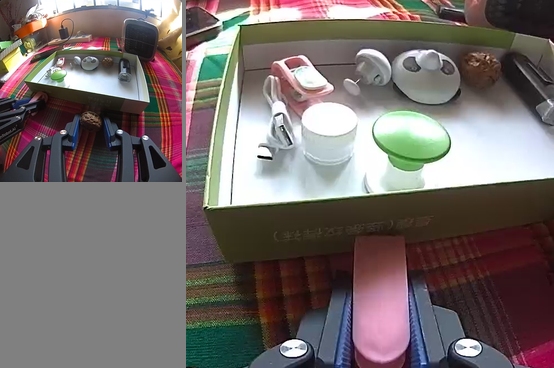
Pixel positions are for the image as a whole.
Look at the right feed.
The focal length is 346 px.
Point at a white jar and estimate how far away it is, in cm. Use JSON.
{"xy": [329, 132], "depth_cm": 15.3}
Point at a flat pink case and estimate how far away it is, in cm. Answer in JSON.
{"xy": [379, 306], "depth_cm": 10.2}
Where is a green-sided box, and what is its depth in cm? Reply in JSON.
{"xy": [322, 222], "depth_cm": 11.6}
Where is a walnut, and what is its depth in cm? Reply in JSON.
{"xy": [482, 69], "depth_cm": 21.6}
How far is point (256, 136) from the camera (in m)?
0.17
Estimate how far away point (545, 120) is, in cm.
21.2
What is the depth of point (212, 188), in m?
0.11
